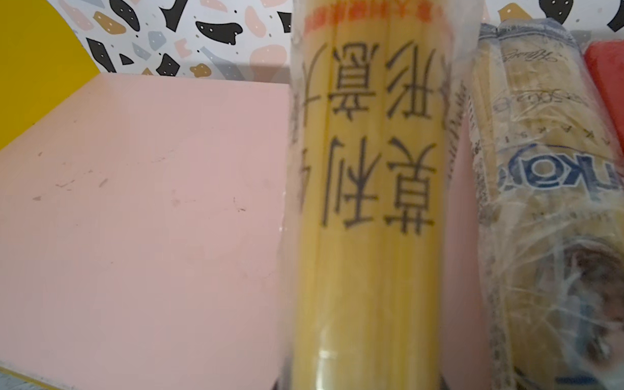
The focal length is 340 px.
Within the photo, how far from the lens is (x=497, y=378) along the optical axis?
4.15 inches

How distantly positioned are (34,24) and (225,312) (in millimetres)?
268

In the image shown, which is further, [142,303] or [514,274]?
[142,303]

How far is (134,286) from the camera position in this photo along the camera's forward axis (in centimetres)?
18.1

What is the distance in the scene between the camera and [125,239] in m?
0.200

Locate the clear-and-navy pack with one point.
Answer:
[565,223]

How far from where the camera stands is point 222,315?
161 millimetres

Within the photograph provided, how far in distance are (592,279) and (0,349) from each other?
0.237m

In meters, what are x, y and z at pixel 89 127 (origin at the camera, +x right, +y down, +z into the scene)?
(-0.162, -0.049, 0.276)

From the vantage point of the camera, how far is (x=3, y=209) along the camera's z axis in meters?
0.235

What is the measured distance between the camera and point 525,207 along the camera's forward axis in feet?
0.406

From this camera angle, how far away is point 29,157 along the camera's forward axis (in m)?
0.265

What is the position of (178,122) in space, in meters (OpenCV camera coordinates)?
(-0.094, -0.050, 0.258)

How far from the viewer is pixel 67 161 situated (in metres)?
0.254

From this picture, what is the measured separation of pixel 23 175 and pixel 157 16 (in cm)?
27.3

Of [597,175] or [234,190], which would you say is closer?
[597,175]

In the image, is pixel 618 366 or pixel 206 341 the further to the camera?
pixel 206 341

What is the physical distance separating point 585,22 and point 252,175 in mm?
346
